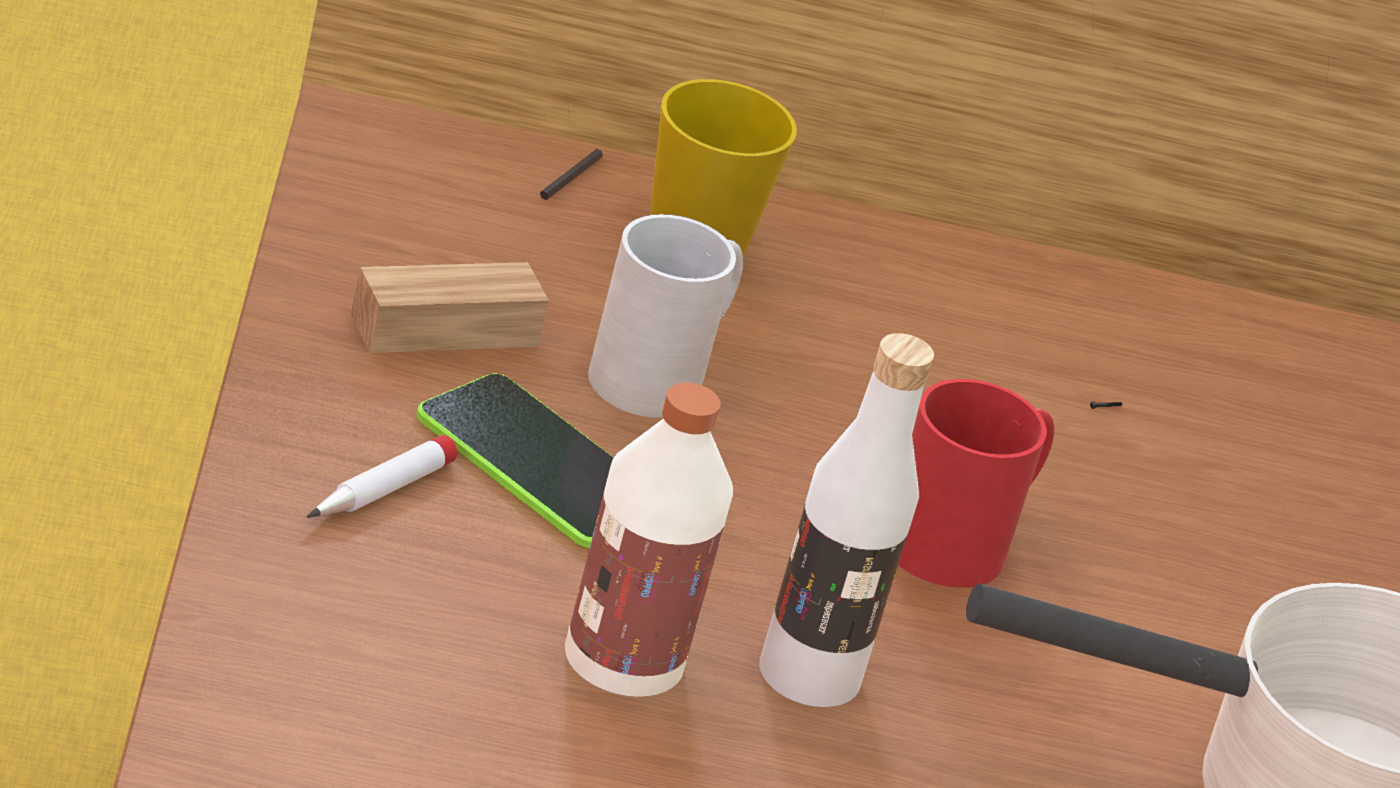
What depth does the camera see the marker at <389, 476> at in meters?
2.59
Which of the bottle at <850, 538> and pixel <1339, 358> is the camera farther from?
pixel <1339, 358>
what is distance of pixel <528, 619> to the camera
Give it in meters.
2.53
Could you estimate how far the phone at <525, 450> is from the camera in meters?
2.65
Is the camera more than 6 m away from the cup at <719, 155>? Reply YES or NO.
NO.
Work out how far the bottle at <850, 538> is from the marker at <389, 476>. Give it in meters.
0.30
Let me know the depth of pixel <305, 307>. Give it in meters.
2.74
